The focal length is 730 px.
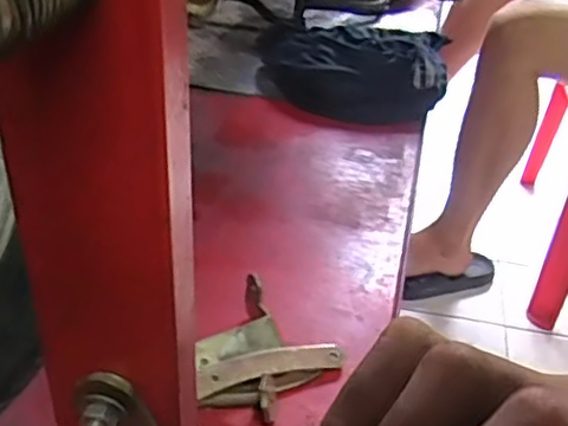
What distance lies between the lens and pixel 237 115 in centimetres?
90.4

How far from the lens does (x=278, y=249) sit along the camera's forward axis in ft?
2.18

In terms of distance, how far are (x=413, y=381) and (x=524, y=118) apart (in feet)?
3.63

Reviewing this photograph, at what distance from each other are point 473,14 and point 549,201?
450 mm

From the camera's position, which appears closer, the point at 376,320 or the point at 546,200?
the point at 376,320

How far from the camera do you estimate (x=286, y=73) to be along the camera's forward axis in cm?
95.6

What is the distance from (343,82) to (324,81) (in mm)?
25

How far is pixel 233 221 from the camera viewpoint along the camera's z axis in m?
0.69

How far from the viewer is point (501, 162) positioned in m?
1.26

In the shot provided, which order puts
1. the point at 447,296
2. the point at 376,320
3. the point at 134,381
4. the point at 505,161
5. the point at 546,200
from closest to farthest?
the point at 134,381
the point at 376,320
the point at 505,161
the point at 447,296
the point at 546,200

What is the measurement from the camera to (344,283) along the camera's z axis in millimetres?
631

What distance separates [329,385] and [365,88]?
1.573ft

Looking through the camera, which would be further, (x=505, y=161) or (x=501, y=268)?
(x=501, y=268)

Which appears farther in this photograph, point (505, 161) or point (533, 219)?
point (533, 219)

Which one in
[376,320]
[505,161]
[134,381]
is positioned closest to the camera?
[134,381]

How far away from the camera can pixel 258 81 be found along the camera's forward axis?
97.3cm

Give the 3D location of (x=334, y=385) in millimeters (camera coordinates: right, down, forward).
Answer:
(36, 125, 522)

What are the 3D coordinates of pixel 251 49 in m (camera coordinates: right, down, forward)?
(-0.048, -0.241, 1.083)

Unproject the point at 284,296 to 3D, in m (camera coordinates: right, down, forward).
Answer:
(0.000, 0.071, 0.612)

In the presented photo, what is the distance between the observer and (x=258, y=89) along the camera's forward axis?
37.97 inches

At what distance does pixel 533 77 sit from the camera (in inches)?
44.35

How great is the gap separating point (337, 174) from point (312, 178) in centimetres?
3.1

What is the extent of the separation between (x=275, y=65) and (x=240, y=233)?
36.9 cm
